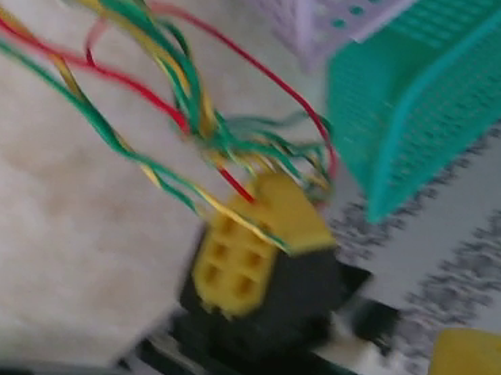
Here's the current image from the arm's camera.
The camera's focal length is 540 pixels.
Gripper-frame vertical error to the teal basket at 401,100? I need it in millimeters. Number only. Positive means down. 55
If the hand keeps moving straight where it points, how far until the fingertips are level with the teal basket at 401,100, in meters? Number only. 0.278
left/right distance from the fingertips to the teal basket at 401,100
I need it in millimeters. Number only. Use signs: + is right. 146
